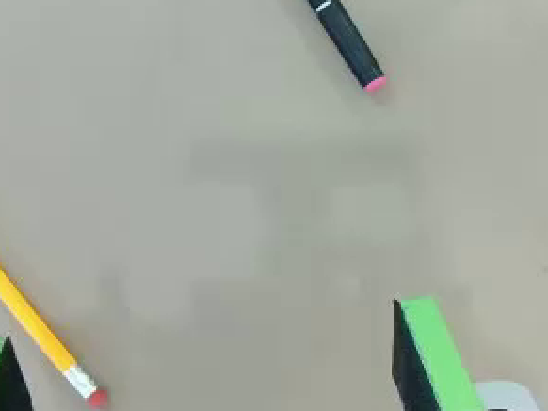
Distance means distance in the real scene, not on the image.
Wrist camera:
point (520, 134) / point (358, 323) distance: 4 inches
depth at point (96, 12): 10 inches
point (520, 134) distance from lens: 10 inches
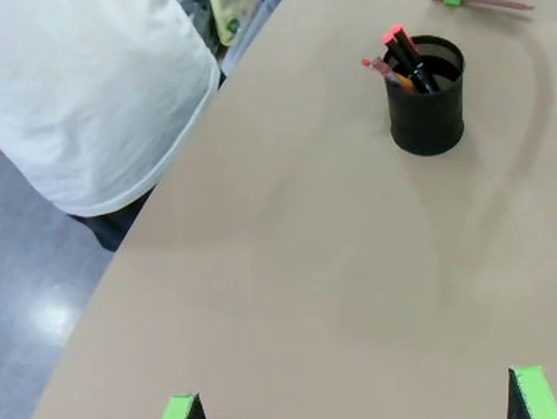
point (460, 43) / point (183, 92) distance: 16 inches
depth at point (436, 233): 21 inches
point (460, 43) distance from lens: 26 inches
